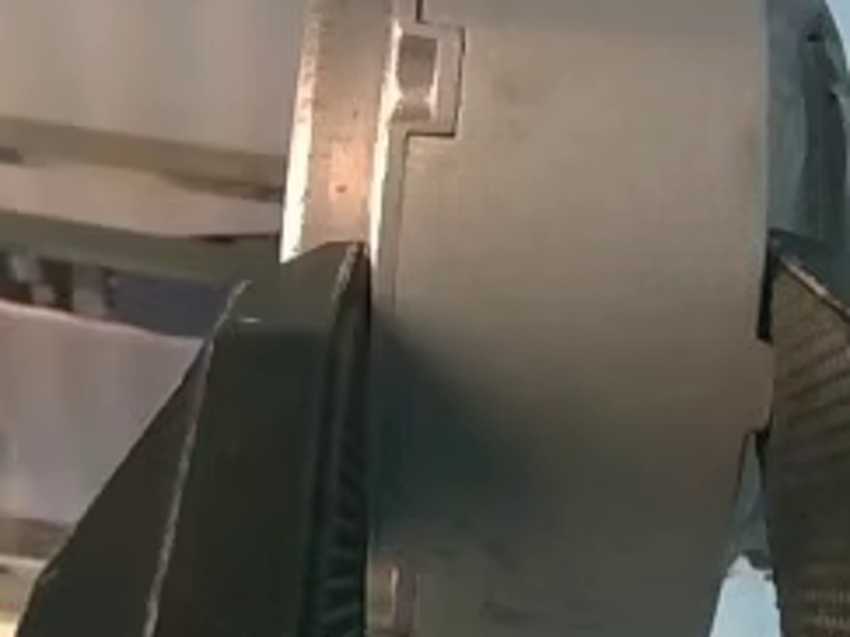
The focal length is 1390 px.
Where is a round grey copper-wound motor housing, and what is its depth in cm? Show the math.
Pixel: (529, 110)
Edge pixels: (372, 261), (760, 264)
Size in the image = √((760 - 372)² + (264 - 261)²) = 388 px
Actual size ≈ 2.5 cm
Depth = focal length × actual size / size in the image = 1390 × 2.5 / 388 = 9.0 cm
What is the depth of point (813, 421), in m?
0.08
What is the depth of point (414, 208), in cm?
9.0
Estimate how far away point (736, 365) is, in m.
0.09
